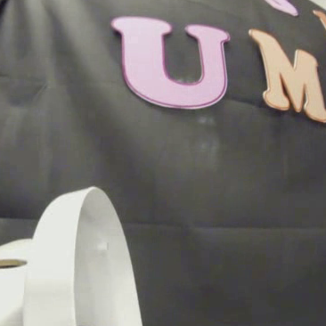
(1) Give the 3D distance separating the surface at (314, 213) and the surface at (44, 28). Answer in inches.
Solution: 38.1 in
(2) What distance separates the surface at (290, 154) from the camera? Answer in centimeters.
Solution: 81.7 cm
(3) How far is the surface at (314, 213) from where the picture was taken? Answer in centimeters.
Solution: 83.1 cm
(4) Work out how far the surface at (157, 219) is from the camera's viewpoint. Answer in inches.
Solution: 26.2 in
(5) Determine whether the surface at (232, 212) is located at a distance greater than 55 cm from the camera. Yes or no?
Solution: yes
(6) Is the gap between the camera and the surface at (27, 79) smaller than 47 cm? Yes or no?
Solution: no
